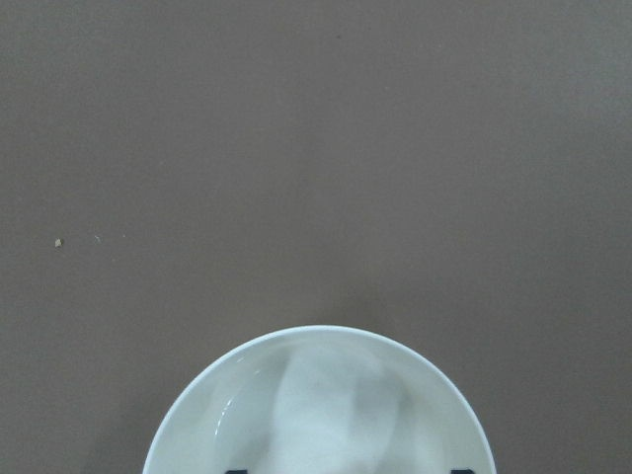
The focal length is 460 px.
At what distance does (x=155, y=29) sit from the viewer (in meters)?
0.209

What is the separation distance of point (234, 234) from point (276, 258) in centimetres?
2.1

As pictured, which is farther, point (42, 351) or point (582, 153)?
point (582, 153)

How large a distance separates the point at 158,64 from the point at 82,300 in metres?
0.110

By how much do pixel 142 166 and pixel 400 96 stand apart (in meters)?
0.121

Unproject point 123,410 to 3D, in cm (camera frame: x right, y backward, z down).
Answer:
(-8.1, -19.4, 7.2)

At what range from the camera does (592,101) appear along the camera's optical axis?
21.9 centimetres

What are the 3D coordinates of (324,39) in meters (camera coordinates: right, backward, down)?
(0.004, -0.213, -0.093)

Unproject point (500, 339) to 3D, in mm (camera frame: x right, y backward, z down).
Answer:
(82, -206, 45)

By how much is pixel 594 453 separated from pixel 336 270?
14.2cm

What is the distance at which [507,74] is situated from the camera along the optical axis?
8.55 inches

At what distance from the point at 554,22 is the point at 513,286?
13.0 centimetres

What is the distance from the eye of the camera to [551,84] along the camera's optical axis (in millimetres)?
218

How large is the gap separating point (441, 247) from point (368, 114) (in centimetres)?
6.9

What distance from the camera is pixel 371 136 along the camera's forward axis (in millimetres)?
210

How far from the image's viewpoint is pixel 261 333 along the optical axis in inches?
7.86

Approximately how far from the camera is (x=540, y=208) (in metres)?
0.212

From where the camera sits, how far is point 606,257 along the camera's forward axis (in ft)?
0.696

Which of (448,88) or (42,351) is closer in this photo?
(42,351)

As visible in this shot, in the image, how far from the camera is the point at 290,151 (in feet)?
0.680
